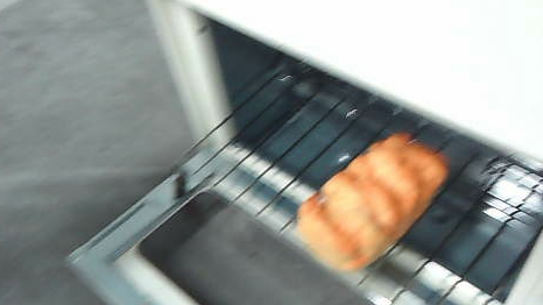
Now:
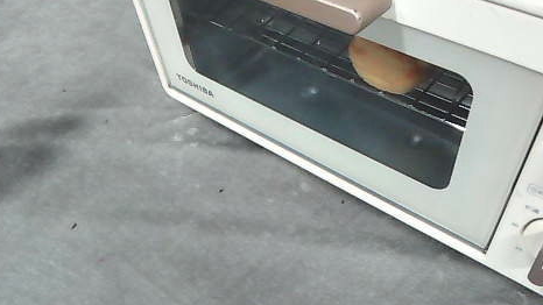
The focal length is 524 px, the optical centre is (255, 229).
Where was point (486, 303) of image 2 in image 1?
out of view
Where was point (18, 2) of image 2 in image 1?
[58, 56]
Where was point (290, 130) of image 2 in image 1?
hidden
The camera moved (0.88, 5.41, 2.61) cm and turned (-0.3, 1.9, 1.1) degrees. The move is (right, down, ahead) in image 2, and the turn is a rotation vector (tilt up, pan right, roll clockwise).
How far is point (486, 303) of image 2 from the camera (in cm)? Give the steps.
In image 1: out of view, so can't triangulate
Depth by eye ≈ 35.3 cm
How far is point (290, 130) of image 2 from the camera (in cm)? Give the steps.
In image 1: hidden, so can't triangulate
Depth by eye ≈ 40.4 cm
